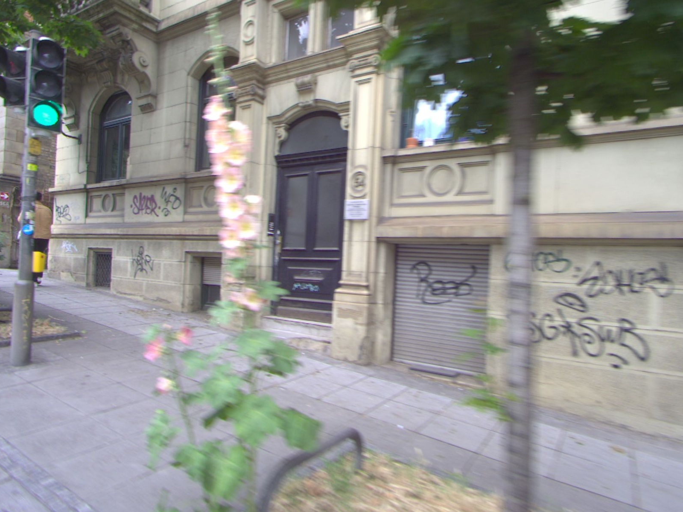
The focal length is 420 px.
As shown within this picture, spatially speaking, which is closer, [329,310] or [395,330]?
[395,330]

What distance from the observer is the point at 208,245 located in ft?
23.4

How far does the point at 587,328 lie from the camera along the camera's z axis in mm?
4027

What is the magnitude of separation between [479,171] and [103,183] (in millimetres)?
8287

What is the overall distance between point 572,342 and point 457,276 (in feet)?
4.74

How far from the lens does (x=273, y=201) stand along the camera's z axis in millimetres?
6617

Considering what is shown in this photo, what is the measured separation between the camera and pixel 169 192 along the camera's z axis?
7832 millimetres

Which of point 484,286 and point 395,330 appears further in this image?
point 395,330

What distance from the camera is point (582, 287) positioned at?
13.4ft

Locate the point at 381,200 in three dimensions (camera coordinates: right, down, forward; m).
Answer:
(0.52, -0.68, 5.34)

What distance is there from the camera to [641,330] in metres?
3.81

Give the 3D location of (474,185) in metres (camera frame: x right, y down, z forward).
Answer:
(1.55, -0.78, 4.83)

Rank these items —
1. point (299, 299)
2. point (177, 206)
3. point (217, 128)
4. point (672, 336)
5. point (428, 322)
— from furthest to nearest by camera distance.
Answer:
point (177, 206), point (299, 299), point (428, 322), point (672, 336), point (217, 128)

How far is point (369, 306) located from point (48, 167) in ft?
39.5

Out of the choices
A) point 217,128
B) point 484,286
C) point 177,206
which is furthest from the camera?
point 177,206

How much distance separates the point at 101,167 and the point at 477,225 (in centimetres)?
862

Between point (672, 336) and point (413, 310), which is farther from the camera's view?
point (413, 310)

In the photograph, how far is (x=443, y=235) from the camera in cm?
479

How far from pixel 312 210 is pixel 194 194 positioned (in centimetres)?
256

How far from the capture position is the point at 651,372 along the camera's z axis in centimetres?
373

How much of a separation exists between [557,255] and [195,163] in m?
6.23

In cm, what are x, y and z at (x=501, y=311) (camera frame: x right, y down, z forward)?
(174, 58, 450)

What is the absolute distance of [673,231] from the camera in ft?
11.9
